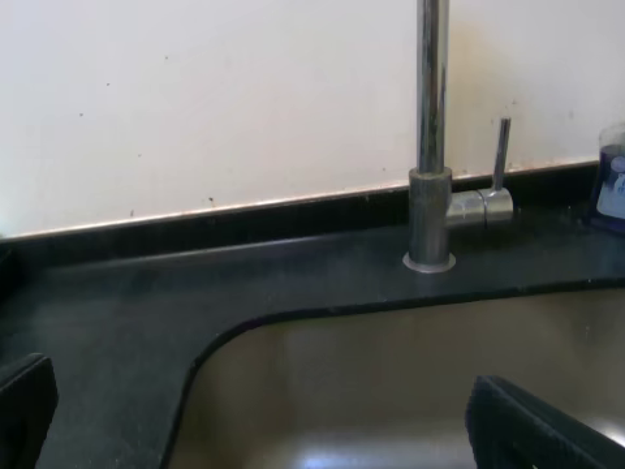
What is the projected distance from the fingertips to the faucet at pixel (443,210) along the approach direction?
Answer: Approximately 273 millimeters
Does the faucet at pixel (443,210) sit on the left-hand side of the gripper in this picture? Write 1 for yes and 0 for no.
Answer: 0
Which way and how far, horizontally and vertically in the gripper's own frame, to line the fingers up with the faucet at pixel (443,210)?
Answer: 154 millimeters right and 78 millimeters down
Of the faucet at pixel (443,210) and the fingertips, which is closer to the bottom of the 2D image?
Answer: The fingertips
